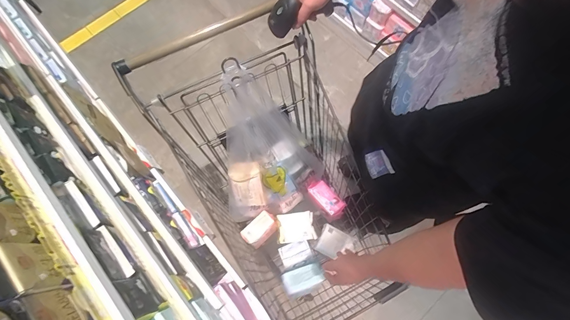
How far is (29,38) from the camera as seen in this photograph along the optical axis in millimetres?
1331

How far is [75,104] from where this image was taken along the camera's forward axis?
1.28 m

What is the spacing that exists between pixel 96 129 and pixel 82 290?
98.5cm

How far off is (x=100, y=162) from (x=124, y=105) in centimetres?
68.3

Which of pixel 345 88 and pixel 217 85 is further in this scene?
pixel 345 88

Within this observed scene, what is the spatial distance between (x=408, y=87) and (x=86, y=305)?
59.6 centimetres

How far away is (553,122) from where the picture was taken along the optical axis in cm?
22.2

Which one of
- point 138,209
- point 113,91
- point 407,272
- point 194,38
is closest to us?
point 407,272

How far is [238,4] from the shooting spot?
2.04 meters

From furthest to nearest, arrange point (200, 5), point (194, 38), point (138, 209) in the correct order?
point (200, 5)
point (138, 209)
point (194, 38)

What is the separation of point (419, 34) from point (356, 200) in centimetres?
51.4

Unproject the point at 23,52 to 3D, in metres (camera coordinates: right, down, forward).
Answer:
(-1.083, -0.448, 1.196)

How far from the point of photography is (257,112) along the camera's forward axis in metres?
0.86

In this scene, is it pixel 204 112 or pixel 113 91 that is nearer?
pixel 204 112

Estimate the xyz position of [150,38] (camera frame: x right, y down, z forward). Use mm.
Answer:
(-834, -760, 1796)

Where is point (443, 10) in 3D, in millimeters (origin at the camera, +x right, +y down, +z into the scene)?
(181, -170, 328)

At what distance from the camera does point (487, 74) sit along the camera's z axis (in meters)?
0.24

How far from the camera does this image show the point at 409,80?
0.39 metres

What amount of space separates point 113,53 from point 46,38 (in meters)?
0.33

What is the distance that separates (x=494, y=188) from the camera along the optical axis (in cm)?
24.4

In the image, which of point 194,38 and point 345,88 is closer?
point 194,38

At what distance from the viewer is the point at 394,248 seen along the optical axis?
1.751ft

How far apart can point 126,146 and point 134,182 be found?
0.29m
